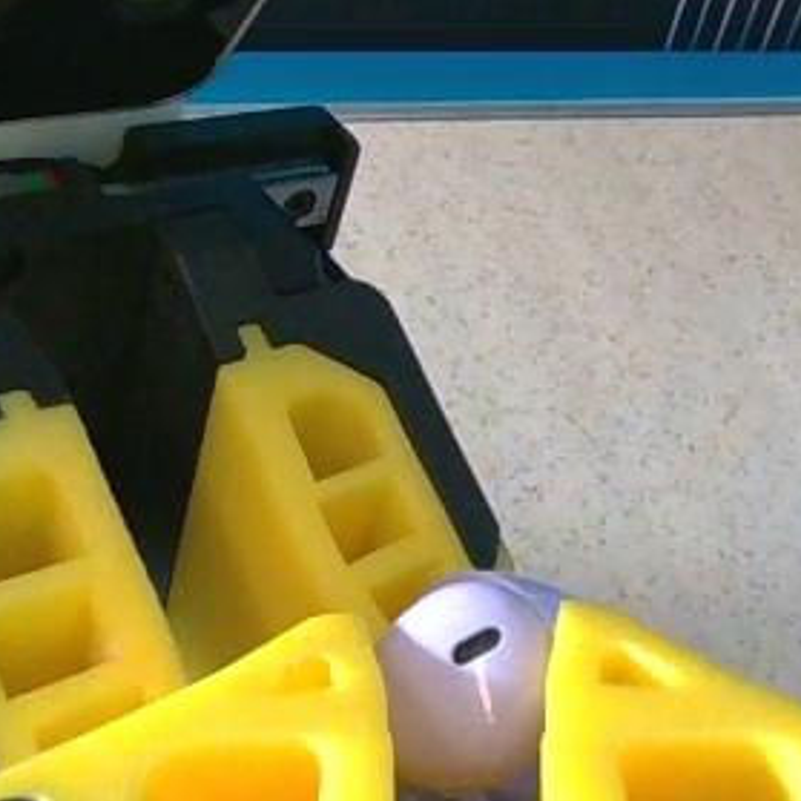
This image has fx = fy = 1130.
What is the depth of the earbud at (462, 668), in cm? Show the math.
True size ≈ 1.6 cm
Edges: (445, 794), (476, 572)
Size in the image = sqrt((476 - 445)^2 + (794 - 572)^2) = 224 px
Depth = focal length * true size / size in the image = 1130 * 1.6 / 224 = 8.1 cm
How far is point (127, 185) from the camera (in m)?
0.143
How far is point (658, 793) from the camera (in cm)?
7.1
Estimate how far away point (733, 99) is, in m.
0.761
